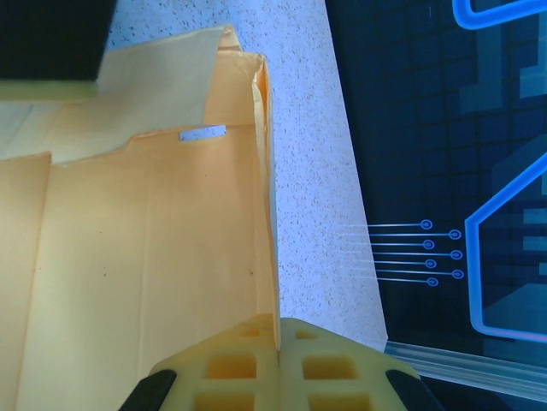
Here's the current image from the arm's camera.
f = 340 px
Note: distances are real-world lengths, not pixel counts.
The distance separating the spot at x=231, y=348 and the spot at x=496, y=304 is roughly 59.6cm.
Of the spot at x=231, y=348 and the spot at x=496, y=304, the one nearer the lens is the spot at x=231, y=348.
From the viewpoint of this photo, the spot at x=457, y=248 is 51.7cm away.
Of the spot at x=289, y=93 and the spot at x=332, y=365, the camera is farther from the spot at x=289, y=93.
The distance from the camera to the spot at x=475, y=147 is 44.3cm.
